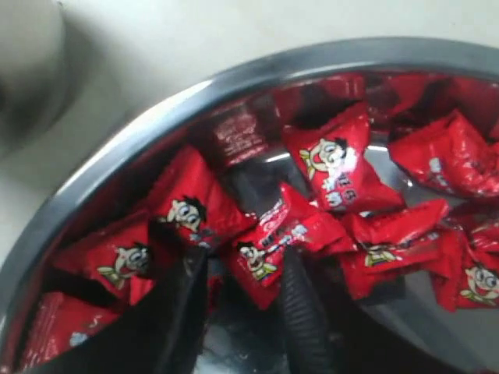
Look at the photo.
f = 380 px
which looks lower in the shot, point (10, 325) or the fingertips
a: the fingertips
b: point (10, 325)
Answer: b: point (10, 325)
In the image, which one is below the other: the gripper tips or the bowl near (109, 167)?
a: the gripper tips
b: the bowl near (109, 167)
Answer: a: the gripper tips
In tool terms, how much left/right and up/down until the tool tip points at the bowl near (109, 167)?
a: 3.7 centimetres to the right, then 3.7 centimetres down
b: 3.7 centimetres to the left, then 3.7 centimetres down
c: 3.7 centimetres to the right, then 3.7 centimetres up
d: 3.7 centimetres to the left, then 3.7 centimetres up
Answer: d: 3.7 centimetres to the left, then 3.7 centimetres up
